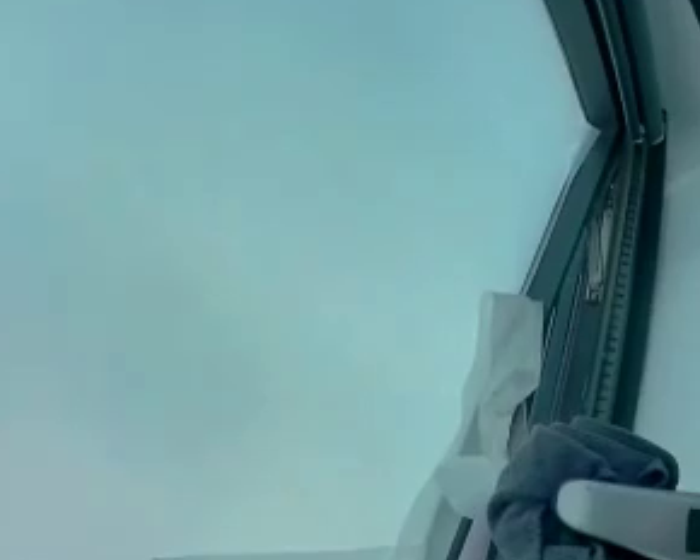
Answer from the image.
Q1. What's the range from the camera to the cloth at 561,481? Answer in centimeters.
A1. 12.7

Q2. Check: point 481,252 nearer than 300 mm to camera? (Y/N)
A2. N

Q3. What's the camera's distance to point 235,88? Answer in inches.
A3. 9.8

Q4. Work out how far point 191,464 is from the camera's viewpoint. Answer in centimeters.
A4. 24.7

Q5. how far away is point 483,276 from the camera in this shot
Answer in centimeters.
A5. 42.2

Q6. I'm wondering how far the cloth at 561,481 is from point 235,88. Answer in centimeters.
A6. 29.8

